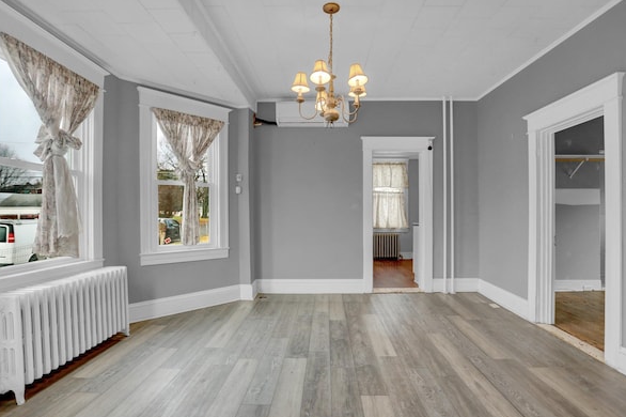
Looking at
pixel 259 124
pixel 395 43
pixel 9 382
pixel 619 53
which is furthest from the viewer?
pixel 259 124

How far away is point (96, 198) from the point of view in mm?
3572

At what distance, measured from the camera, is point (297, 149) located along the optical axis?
17.3 ft

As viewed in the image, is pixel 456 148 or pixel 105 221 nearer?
pixel 105 221

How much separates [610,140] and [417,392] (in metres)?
2.57

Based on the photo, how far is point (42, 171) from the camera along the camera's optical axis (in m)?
2.96

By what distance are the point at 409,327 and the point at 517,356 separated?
105cm

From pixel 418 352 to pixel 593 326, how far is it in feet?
7.09

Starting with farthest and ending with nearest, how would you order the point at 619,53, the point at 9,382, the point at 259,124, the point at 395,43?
1. the point at 259,124
2. the point at 395,43
3. the point at 619,53
4. the point at 9,382

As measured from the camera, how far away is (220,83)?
409 centimetres

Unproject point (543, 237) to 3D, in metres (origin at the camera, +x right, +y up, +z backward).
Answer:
(2.59, -0.33, -3.85)

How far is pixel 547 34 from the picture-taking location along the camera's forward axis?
340cm

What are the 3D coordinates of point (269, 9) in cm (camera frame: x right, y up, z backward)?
(-37, 169, -297)

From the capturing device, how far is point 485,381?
8.31ft

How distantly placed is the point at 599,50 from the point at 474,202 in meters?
2.62

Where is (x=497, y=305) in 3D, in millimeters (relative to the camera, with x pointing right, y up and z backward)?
(2472, -1298, -4578)

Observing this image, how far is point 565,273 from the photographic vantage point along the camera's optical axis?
202 inches

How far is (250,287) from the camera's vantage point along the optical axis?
487cm

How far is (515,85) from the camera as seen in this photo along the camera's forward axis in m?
4.30

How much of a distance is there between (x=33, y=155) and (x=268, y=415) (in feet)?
9.17

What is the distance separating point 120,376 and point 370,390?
1906 millimetres

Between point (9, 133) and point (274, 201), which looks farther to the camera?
point (274, 201)

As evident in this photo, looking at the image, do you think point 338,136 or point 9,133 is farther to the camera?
point 338,136
